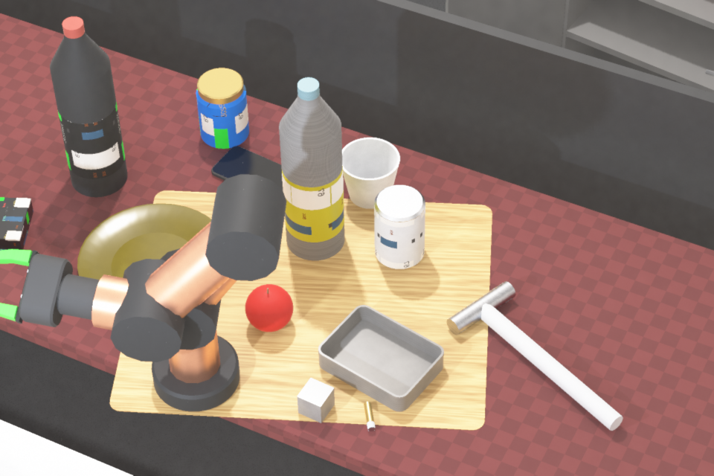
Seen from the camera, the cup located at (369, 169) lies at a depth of 2.7 metres.
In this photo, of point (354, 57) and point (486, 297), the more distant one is point (354, 57).
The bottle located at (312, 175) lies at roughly 2.5 metres from the camera.
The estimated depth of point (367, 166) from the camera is 2.7 metres.
